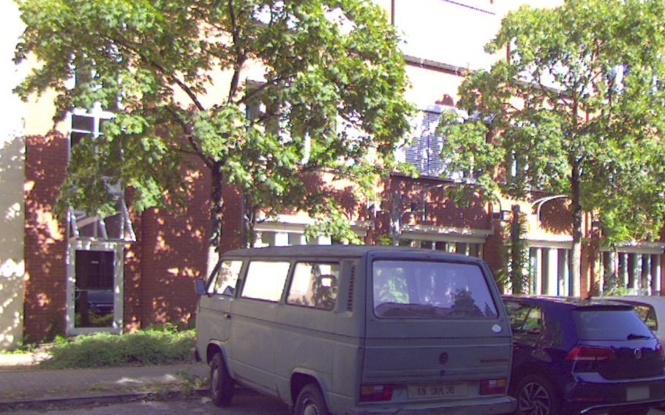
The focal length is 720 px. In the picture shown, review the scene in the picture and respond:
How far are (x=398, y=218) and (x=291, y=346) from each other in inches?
581

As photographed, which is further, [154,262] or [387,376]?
[154,262]

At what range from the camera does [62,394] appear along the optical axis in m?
8.41

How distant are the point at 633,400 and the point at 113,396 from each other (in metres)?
6.07

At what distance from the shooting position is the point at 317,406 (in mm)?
6140

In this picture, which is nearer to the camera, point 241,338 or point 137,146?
point 241,338

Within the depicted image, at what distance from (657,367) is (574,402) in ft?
4.12

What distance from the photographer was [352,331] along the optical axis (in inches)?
235

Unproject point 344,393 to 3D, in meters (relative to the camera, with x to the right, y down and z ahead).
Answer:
(0.10, 1.52, 6.03)

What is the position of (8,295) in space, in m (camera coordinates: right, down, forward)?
(-7.11, 1.85, 15.49)

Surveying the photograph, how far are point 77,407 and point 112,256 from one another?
10042 mm

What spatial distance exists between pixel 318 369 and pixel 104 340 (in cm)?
657

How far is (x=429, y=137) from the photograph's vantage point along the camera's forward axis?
868 inches

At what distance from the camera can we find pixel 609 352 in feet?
25.5

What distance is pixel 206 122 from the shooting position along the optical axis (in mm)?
11497

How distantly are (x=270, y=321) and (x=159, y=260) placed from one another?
35.0ft

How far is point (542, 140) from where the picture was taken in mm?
16790

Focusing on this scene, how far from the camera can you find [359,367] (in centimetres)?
597

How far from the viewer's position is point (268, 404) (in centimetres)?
854

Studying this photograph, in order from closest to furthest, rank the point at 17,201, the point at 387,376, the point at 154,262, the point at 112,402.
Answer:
the point at 387,376 < the point at 112,402 < the point at 17,201 < the point at 154,262

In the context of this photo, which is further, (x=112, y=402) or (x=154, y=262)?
(x=154, y=262)

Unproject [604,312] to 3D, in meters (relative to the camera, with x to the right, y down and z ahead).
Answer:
(3.05, 1.14, 8.09)

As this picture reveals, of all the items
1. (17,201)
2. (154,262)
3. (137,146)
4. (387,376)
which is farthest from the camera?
(154,262)
